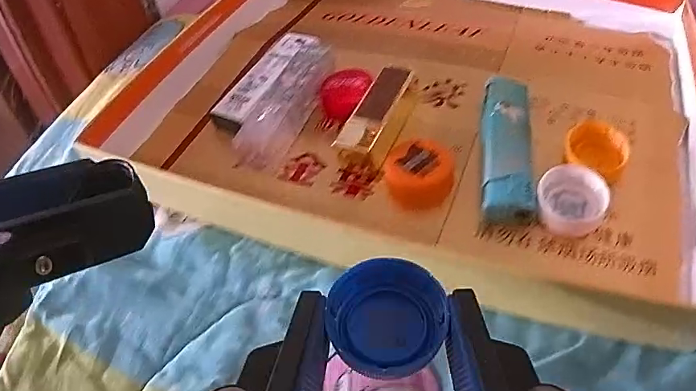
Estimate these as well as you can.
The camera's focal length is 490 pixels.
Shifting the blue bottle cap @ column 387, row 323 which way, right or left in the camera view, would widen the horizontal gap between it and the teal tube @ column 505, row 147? left
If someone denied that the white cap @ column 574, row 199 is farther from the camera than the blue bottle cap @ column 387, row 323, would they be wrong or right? wrong
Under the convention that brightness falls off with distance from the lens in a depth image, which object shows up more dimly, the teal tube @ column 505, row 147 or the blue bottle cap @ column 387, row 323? the teal tube
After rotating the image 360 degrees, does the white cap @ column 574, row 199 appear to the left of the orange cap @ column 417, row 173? no
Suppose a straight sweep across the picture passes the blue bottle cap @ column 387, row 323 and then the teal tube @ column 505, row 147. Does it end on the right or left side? right
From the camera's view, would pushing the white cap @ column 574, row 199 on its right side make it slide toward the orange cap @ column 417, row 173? yes
